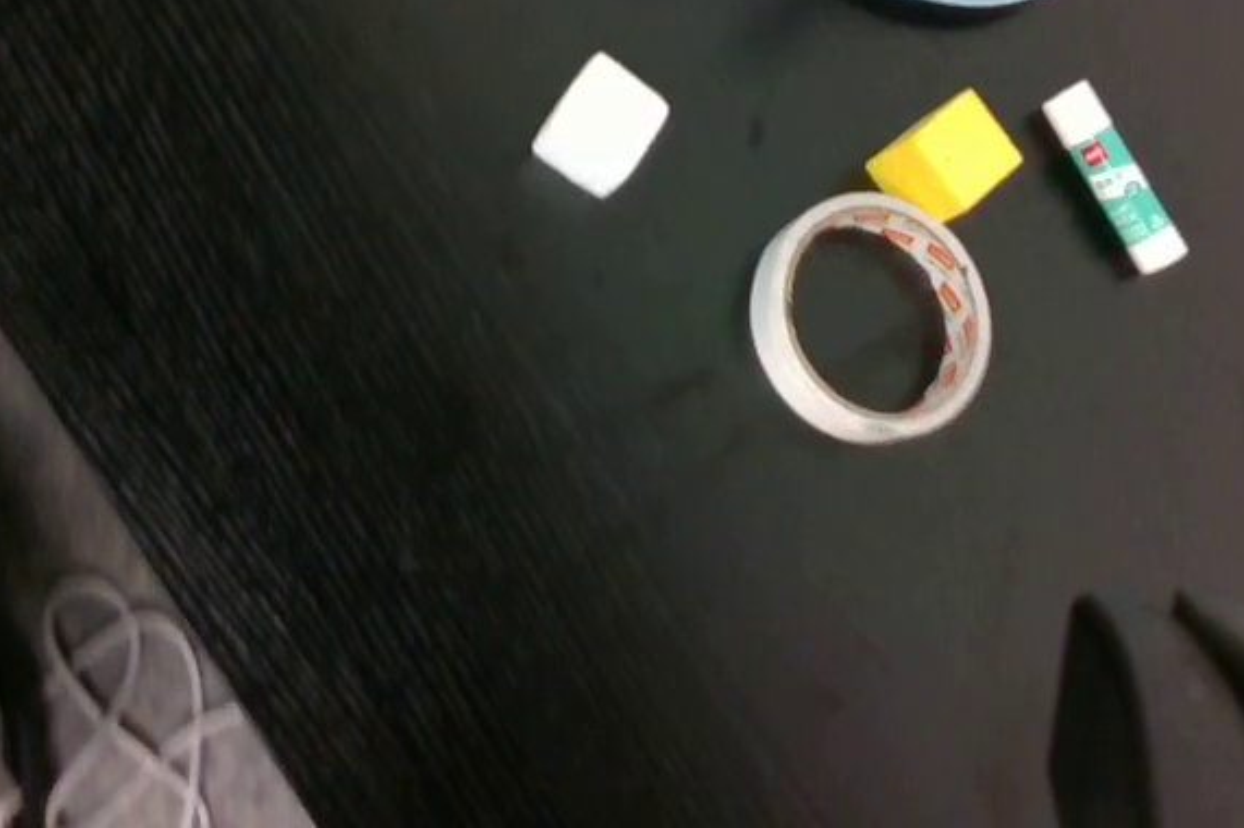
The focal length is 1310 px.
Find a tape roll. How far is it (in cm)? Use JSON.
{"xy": [874, 321], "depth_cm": 51.6}
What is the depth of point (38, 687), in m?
0.96
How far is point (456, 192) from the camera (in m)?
0.47
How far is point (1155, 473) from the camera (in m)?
0.55
